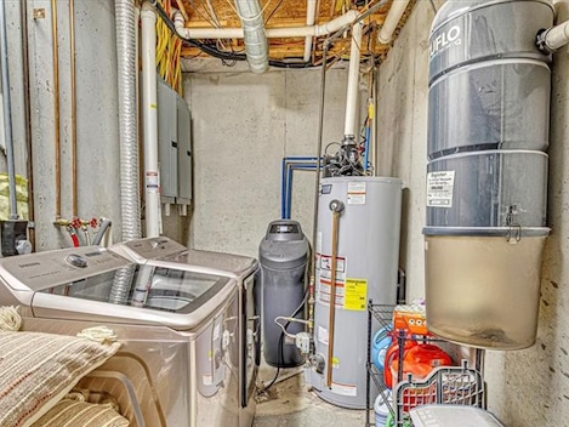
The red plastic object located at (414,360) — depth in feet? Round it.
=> Around 6 ft.
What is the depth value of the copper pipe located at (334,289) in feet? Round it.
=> I'd say 8 ft.
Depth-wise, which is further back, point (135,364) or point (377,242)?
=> The farther one is point (377,242).
